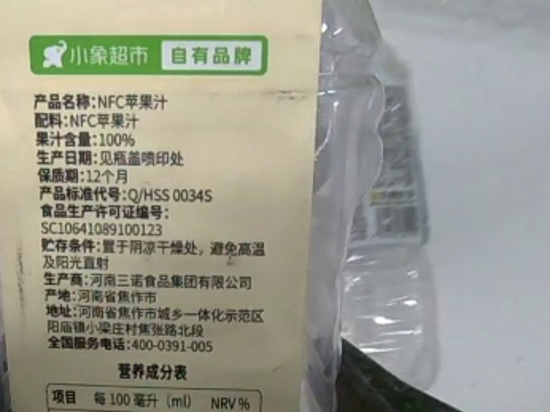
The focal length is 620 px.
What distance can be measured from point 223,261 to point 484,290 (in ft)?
0.916

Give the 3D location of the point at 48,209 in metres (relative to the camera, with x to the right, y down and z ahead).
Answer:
(-0.036, 0.000, 0.097)

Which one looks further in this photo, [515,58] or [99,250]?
[515,58]

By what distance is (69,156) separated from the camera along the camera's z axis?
96 millimetres

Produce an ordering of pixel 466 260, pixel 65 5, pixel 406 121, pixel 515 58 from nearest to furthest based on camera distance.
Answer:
pixel 65 5, pixel 406 121, pixel 466 260, pixel 515 58

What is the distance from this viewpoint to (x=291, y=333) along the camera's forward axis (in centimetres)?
10.4

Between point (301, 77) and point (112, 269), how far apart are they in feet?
0.139

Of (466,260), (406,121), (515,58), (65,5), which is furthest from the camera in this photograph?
(515,58)

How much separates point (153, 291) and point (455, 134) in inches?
11.29

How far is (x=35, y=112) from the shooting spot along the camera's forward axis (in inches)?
3.72

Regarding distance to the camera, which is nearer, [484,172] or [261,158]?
[261,158]

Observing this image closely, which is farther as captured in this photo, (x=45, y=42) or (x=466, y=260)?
(x=466, y=260)

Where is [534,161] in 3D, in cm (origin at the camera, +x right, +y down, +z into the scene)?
(14.3, -2.3, 37.0)

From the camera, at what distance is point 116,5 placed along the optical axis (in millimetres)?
93

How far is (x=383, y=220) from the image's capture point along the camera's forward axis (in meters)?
0.268

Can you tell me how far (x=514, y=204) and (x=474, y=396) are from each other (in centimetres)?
10.8

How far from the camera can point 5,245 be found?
0.098m

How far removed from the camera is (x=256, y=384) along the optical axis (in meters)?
0.105

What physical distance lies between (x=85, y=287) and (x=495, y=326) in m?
0.297

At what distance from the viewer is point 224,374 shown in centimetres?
10.4

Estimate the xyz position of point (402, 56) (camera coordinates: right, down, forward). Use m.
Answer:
(0.067, -0.079, 0.355)

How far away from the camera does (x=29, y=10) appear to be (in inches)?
3.62

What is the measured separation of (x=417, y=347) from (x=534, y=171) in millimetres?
151
